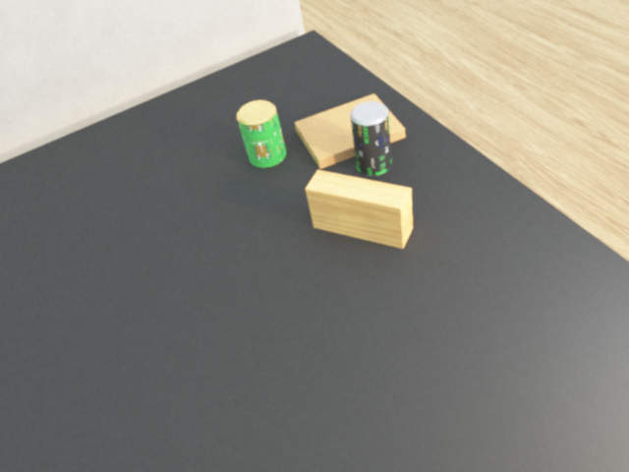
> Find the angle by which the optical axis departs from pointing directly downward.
43°.
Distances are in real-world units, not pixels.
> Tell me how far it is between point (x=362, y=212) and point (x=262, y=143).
10.7 inches.
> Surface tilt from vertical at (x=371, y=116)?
89°.
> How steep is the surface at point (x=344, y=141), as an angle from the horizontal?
0°.
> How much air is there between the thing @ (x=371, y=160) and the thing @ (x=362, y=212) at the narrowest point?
3.8 inches.
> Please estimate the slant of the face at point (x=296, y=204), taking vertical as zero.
90°.
